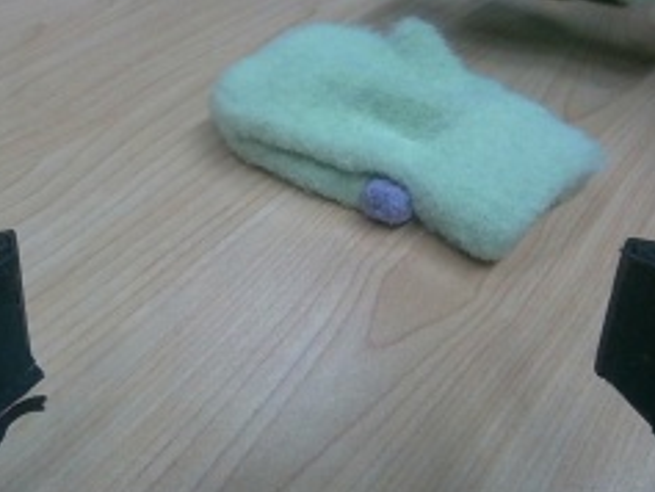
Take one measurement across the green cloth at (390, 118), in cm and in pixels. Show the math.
True span ≈ 10.5 cm
Edges: (257, 52), (554, 201)
Apparent span = √((554 − 257)² + (201 − 52)²) = 332 px
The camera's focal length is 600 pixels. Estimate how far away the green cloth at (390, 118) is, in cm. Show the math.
Depth = focal length × true span / apparent span = 600 × 10.5 / 332 = 19.0 cm
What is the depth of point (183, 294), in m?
0.16
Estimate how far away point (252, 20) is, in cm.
28.4
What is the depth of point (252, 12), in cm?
29.1
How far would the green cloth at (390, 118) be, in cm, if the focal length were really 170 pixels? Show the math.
Depth = focal length × true span / apparent span = 170 × 10.5 / 332 = 5.4 cm
